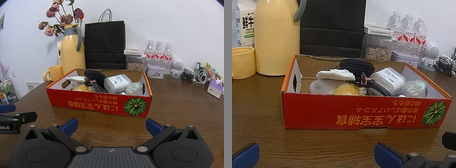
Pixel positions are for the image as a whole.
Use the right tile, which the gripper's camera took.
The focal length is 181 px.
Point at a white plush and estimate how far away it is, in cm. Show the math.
Position in the image: (336, 75)
Edges: (317, 73), (354, 76)
Span in pixels = sqrt((354 - 317)^2 + (76 - 73)^2) = 37 px
Actual span ≈ 7.2 cm
Distance from the camera = focal length * actual span / span in pixels = 181 * 7.2 / 37 = 35.2 cm
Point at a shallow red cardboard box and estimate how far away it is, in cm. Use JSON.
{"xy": [356, 116], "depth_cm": 29.4}
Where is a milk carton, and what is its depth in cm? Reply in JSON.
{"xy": [245, 22], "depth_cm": 51.1}
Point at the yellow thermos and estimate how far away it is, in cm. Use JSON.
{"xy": [277, 30], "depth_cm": 45.6}
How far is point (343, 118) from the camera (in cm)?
29.4
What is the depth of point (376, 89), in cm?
32.3
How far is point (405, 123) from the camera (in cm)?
30.8
